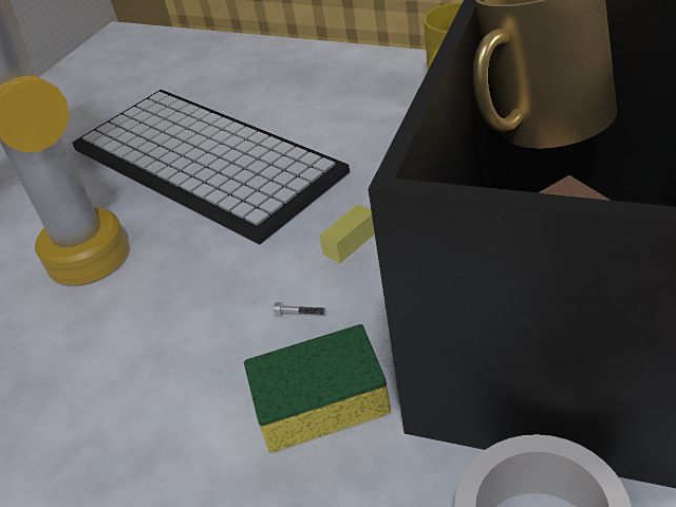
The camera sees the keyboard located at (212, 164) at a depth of 80.7 cm.
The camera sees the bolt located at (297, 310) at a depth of 64.6 cm.
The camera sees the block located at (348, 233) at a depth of 68.4 cm.
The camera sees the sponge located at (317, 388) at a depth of 54.2 cm.
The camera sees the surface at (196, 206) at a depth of 76.6 cm.
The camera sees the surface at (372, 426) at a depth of 55.9 cm.
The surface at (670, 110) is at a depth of 62.4 cm.
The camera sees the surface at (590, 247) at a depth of 38.0 cm.
